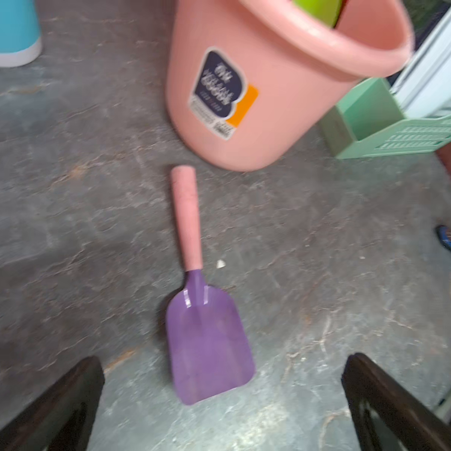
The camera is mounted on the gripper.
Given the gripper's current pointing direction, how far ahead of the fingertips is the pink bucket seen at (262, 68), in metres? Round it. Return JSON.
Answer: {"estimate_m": 0.15}
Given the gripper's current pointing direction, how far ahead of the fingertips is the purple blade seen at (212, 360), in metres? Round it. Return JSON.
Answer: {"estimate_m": 0.08}
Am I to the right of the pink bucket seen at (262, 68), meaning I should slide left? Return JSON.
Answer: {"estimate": false}
